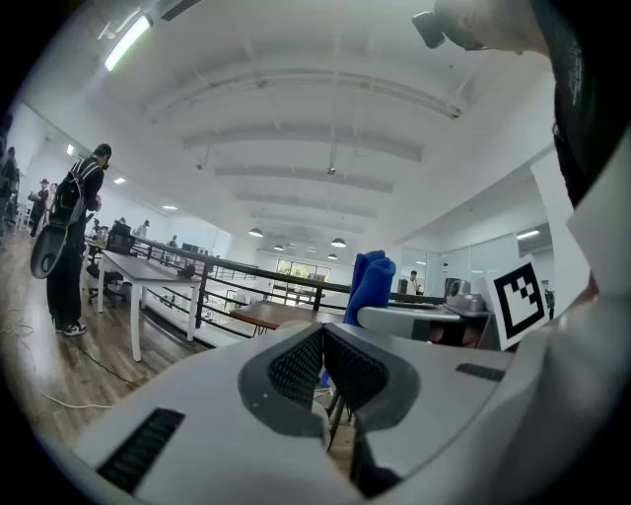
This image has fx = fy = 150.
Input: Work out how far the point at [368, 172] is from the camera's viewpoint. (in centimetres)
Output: 337.8
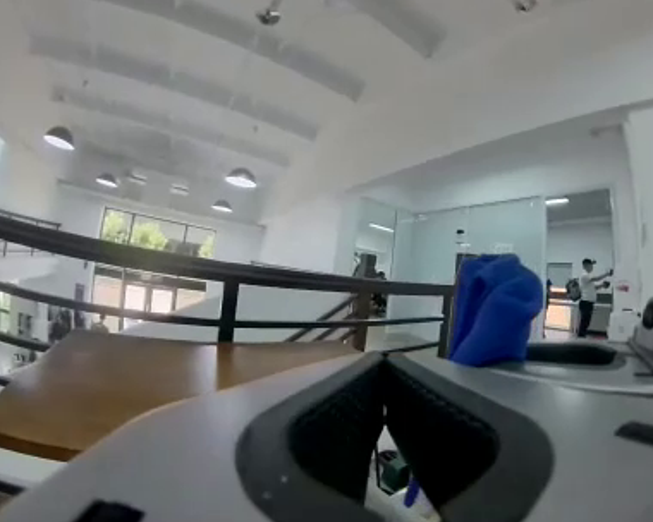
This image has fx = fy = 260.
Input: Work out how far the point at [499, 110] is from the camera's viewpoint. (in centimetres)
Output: 153.8
